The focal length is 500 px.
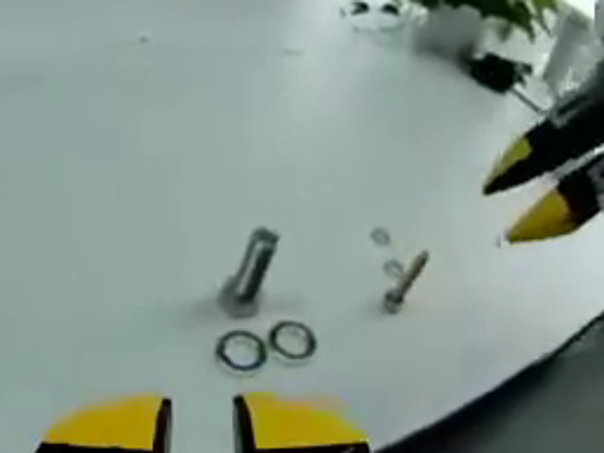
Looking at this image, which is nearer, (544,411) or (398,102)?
(544,411)

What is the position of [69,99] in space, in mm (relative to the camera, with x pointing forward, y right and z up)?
(477, -245, 135)

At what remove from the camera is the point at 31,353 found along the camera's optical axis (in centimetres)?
26.8

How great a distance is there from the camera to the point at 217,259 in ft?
1.255

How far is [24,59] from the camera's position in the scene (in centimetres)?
51.0

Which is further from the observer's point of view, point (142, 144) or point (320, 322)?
point (142, 144)

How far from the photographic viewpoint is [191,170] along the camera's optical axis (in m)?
0.456

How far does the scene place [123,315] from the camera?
12.42 inches

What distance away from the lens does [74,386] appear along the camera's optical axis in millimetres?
265

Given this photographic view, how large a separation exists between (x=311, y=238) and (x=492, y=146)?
0.438 metres

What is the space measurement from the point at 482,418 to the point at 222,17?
72.5 cm

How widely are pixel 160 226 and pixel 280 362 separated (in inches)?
5.78

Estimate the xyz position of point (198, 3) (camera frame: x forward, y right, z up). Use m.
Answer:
(0.825, -0.176, 0.403)

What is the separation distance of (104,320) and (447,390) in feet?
0.842

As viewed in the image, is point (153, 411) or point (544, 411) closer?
point (153, 411)

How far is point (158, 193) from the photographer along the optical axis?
0.416 metres

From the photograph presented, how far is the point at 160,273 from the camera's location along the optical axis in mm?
354
